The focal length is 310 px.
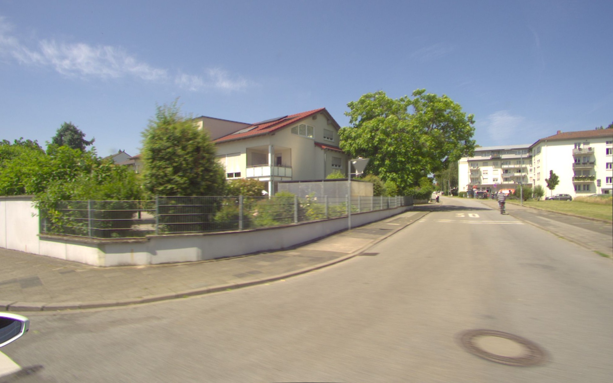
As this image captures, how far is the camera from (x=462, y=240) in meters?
10.7

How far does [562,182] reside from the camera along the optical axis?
66.6 metres

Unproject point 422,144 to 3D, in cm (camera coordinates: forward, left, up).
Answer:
(2662, -979, 433)

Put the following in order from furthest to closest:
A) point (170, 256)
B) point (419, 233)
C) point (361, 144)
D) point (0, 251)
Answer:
point (361, 144)
point (419, 233)
point (0, 251)
point (170, 256)

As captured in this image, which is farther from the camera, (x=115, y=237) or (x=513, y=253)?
(x=513, y=253)

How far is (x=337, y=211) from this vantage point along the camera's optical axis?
547 inches

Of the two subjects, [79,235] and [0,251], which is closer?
[79,235]

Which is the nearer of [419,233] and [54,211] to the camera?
[54,211]

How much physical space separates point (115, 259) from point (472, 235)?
38.5 ft

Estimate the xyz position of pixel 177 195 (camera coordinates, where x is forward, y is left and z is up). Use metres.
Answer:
(7.47, 3.09, 0.05)

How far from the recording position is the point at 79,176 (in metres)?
8.34

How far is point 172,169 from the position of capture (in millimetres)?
7322

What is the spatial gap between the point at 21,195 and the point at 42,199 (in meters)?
1.16

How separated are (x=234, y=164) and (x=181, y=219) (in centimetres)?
2197

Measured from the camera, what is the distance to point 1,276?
20.7ft

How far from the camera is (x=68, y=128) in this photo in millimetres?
46587

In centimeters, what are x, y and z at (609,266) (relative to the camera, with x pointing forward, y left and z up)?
(703, -679, -149)

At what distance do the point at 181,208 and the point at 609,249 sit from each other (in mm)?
11956

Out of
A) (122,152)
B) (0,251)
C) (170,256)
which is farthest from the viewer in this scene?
(122,152)

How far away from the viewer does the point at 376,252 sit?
9.09 m

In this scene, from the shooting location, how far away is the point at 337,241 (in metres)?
10.9

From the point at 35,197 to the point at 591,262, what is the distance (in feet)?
45.3

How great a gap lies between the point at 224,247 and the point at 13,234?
689 cm
